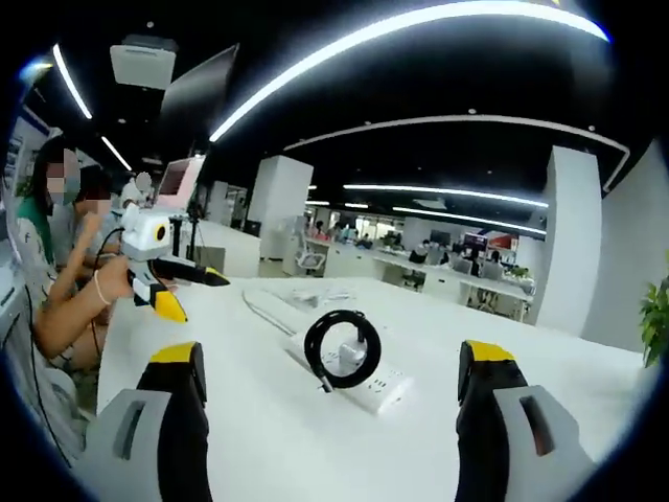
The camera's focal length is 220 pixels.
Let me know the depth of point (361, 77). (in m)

2.016 m.

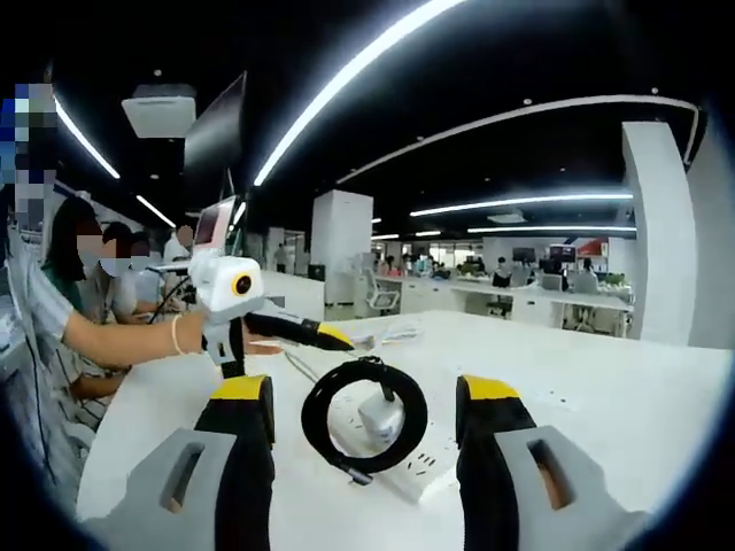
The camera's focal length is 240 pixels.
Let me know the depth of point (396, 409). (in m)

0.177 m.

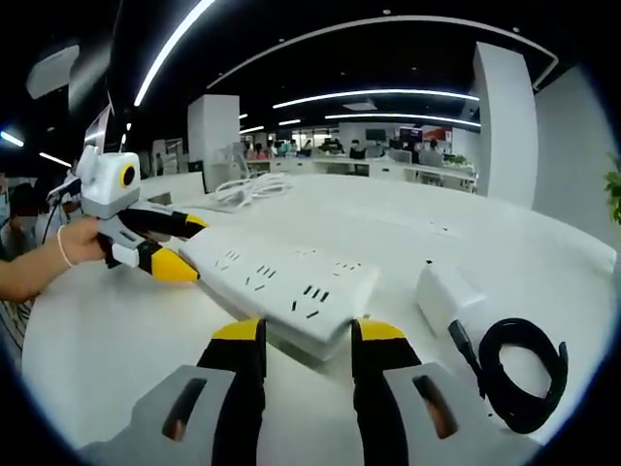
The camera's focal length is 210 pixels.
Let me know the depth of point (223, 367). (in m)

0.063 m.

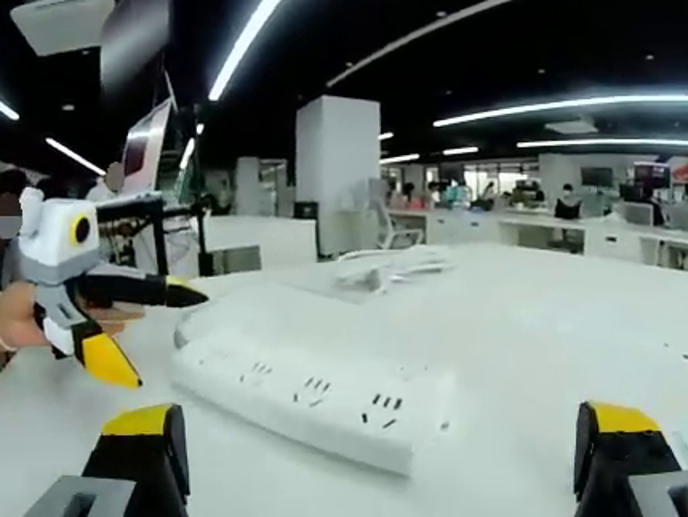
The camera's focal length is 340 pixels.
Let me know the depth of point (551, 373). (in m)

0.223 m.

